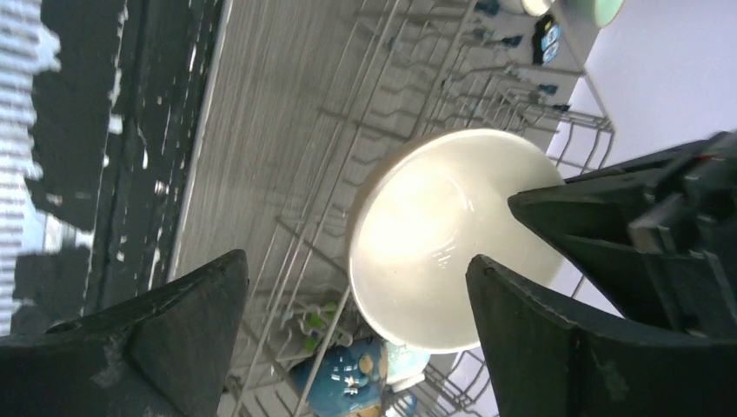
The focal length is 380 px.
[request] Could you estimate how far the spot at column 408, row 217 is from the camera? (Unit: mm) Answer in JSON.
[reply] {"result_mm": 217}
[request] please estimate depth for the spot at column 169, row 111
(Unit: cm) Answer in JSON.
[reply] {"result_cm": 30.2}
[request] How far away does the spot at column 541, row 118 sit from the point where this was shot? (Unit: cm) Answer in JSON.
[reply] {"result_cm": 71.5}
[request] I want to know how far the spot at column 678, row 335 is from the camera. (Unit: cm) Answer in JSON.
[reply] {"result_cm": 6.8}
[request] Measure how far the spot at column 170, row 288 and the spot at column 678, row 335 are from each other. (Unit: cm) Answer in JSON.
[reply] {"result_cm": 11.4}
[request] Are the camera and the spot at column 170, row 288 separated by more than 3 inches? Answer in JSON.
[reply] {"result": true}
